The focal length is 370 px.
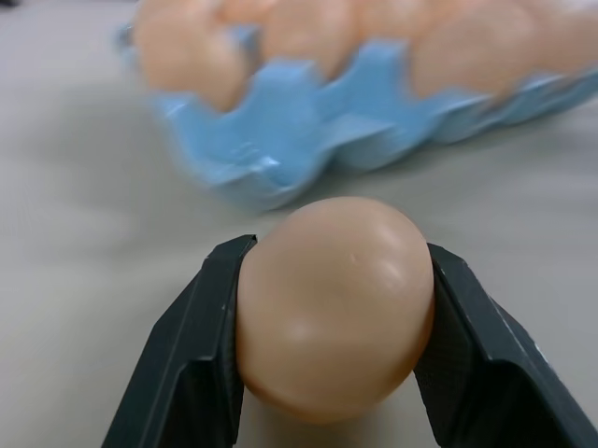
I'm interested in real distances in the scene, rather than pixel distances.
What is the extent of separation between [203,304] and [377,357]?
0.033 meters

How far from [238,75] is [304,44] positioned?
3.4 cm

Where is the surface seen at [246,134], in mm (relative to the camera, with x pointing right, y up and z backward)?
(-20, 35, -142)

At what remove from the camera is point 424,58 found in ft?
0.519

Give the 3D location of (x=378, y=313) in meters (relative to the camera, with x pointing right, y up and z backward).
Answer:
(0.015, -0.016, -0.067)

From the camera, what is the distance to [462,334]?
6.3 centimetres

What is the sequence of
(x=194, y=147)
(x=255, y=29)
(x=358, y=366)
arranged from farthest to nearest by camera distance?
(x=255, y=29), (x=194, y=147), (x=358, y=366)

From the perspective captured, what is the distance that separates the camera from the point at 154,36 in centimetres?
14.4

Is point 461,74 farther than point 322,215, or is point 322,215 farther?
point 461,74

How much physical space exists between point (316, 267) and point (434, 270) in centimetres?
2.7

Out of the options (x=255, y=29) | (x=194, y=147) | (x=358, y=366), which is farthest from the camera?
(x=255, y=29)

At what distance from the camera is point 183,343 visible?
0.061 meters

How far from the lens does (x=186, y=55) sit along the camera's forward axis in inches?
5.48

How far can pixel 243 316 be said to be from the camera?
0.229 ft

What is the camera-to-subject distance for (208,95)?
0.462 feet

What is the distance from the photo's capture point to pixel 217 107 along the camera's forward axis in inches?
5.61

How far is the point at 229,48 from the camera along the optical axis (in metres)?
0.144

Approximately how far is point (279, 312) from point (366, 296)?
16 mm

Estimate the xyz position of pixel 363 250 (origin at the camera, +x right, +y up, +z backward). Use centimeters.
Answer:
(1.2, -0.5, -7.1)

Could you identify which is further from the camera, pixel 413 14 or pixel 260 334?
pixel 413 14

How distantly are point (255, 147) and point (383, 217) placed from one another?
0.076m

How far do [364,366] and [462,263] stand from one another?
0.032 m
